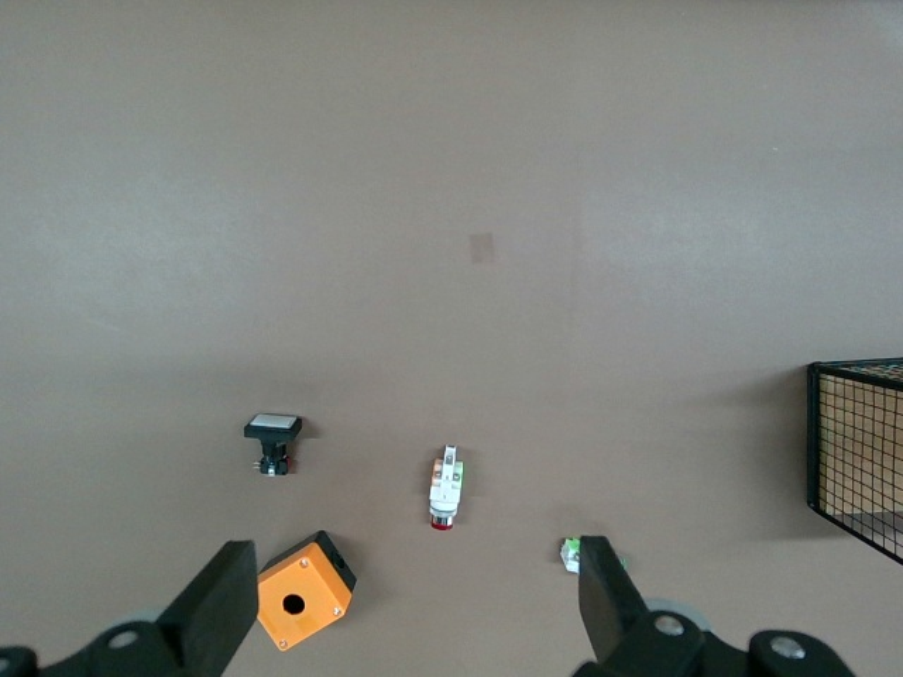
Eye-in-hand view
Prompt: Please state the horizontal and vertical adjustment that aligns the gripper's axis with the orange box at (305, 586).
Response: 0.136 m left and 0.203 m down

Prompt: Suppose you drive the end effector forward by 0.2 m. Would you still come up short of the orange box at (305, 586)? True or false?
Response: True

